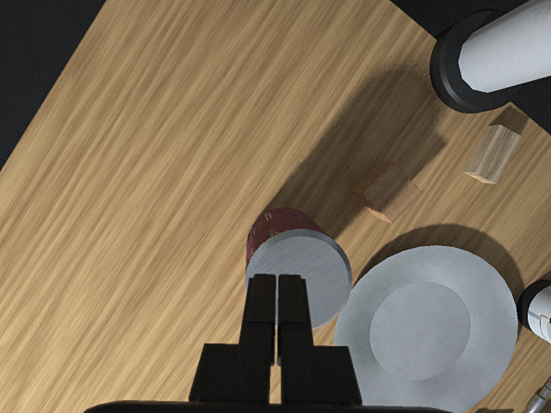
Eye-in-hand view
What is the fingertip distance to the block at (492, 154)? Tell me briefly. Something like 28.0 cm.
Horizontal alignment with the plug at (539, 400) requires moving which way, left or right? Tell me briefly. Hmm, right.
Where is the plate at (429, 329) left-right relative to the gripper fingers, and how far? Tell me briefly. My estimate is 16.1 cm right.
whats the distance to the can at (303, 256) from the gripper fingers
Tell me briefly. Distance is 6.9 cm.
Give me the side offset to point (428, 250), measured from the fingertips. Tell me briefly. It's 14.8 cm right.
